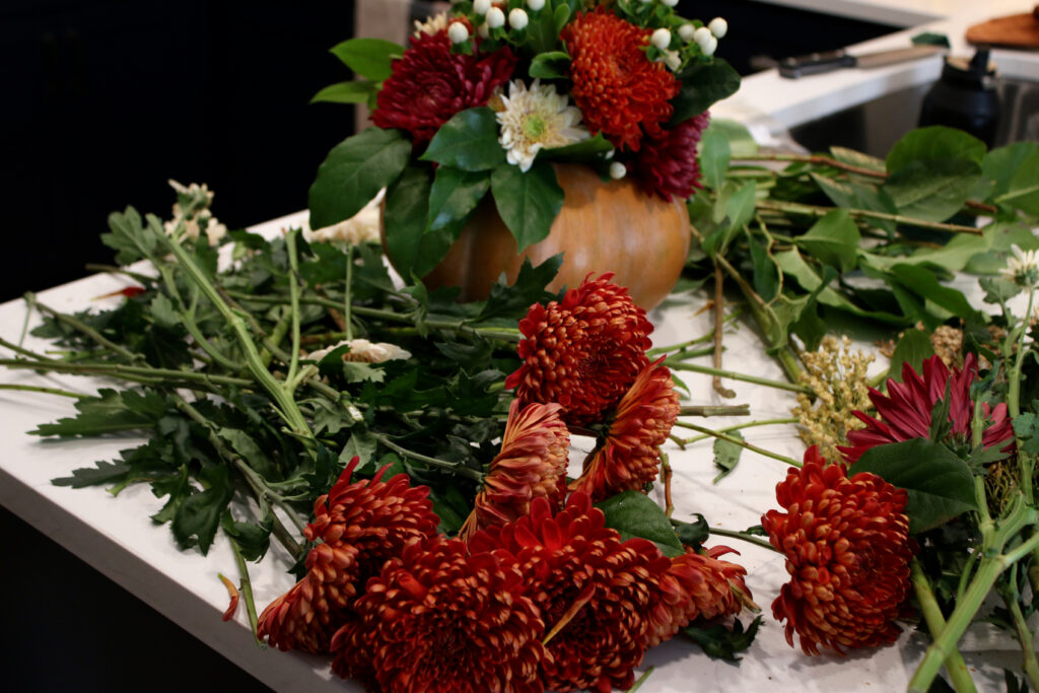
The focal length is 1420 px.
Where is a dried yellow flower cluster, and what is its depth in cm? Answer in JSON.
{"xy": [832, 394], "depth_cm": 87.1}
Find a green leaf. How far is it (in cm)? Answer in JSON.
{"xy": [922, 480], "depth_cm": 70.8}
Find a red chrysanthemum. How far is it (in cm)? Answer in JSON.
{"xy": [840, 556], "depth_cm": 67.4}
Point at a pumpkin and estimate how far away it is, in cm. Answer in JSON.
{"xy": [581, 241], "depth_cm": 90.4}
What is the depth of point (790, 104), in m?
1.489
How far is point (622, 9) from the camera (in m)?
0.885
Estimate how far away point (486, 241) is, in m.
0.904
